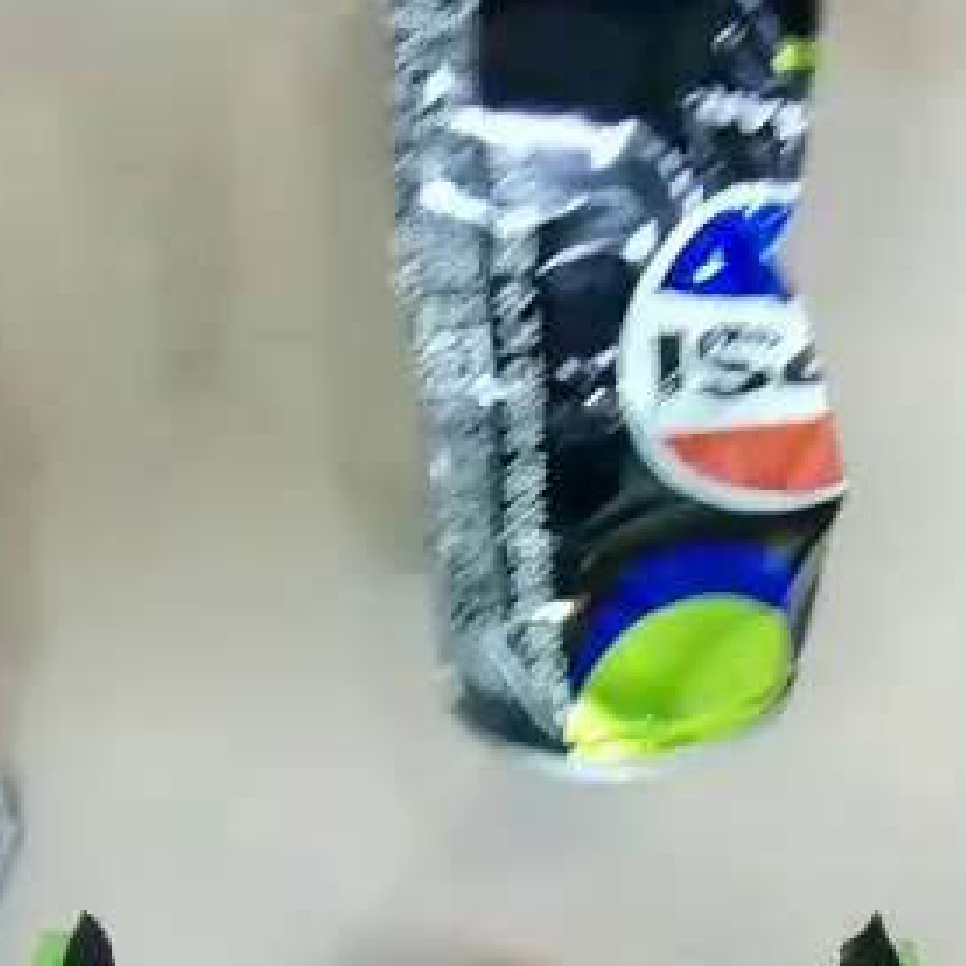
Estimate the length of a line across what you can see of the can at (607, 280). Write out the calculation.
Real size ≈ 4.3 cm
Opposite edges: (397, 289), (789, 274)
Apparent size = √((789 − 397)² + (289 − 274)²) = 392 px
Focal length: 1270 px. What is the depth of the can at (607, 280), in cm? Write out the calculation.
Depth = focal length × real size ÷ apparent size = 1270 × 4.3 ÷ 392 = 13.9 cm
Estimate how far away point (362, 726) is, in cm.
21.0
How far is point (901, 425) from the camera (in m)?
0.19
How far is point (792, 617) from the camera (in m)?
0.15
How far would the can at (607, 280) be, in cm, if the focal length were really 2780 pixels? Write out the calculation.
Depth = focal length × real size ÷ apparent size = 2780 × 4.3 ÷ 392 = 30.5 cm
